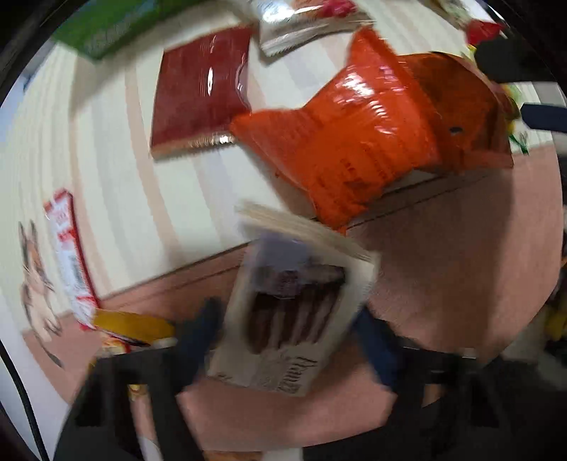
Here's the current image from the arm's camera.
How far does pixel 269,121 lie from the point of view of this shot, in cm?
8.9
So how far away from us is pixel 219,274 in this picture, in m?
0.117
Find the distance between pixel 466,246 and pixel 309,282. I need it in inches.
4.5
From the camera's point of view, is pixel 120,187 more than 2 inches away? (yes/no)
yes
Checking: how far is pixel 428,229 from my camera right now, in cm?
10.8
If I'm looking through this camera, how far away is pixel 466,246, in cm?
10.9
